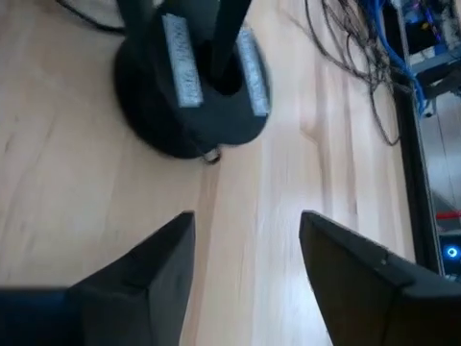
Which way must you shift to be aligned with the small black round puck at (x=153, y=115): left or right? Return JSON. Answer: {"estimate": "left"}
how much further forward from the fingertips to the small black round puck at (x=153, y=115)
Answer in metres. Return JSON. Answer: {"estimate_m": 0.044}
